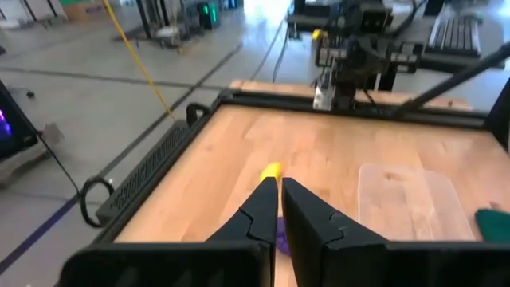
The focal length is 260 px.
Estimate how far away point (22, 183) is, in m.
1.786
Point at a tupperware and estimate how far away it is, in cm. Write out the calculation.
Position in the image: (406, 200)
Edge pixels: (358, 201), (459, 202)
Size in pixels = √((459 − 358)² + (202 − 201)²) = 101 px
Actual size ≈ 18.3 cm
Depth = focal length × actual size / size in pixels = 260 × 18.3 / 101 = 47.1 cm
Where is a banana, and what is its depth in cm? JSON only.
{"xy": [271, 169], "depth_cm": 52.1}
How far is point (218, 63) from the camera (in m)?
3.543
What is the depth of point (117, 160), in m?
1.967
